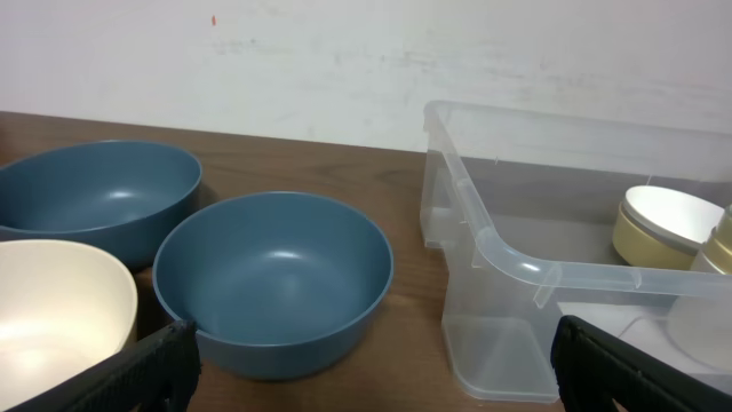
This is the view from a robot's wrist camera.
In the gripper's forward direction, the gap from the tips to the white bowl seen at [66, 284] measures 5 in.
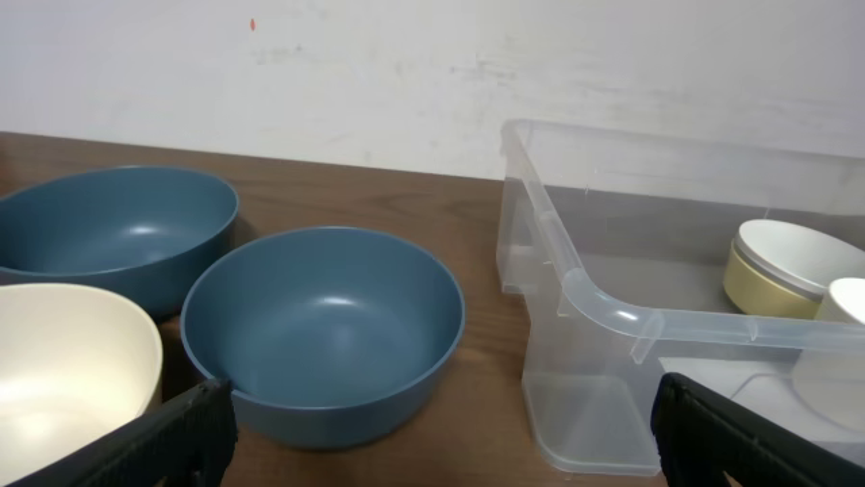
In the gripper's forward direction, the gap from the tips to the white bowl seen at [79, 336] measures 5 in.
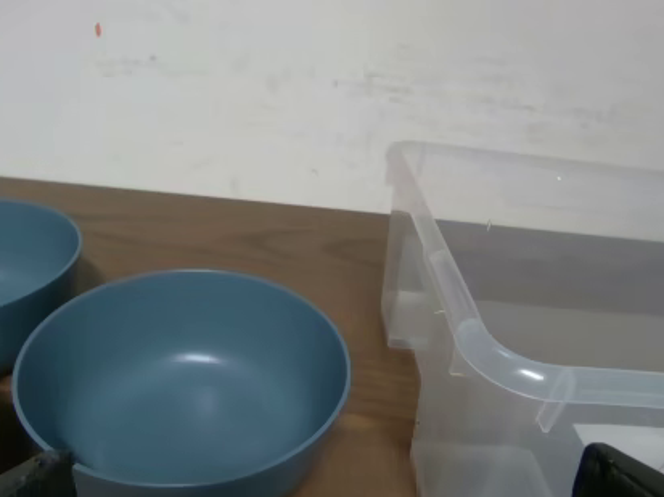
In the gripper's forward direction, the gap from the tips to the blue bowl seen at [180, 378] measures 8 in.
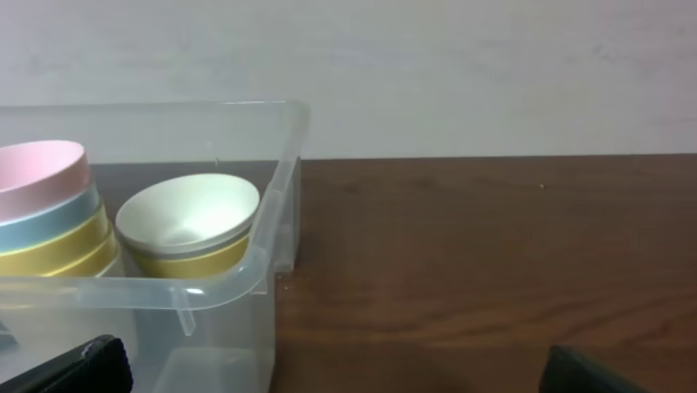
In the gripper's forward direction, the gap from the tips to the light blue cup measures 5 in.
